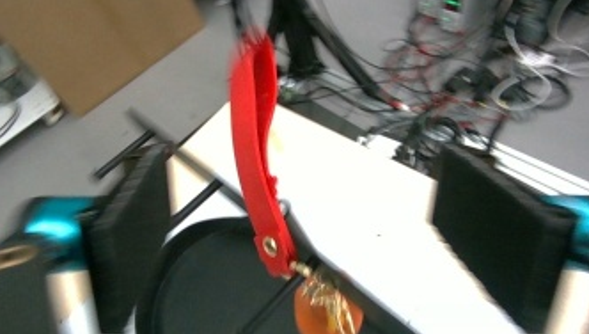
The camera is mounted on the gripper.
Of point (295, 23) and point (0, 109), the one nearer the lens is point (295, 23).
Relative to the camera, point (472, 45) sits at a depth of 1.3 m.
Point (167, 4) is at a depth of 1.7 m.
Checking point (91, 64) against point (501, 105), the farther from the camera turns out to be point (91, 64).
A straight line from point (141, 95) to point (501, 105) would be 1.4 m long.
From where the picture was taken, point (141, 95) is about 1.6 m away.
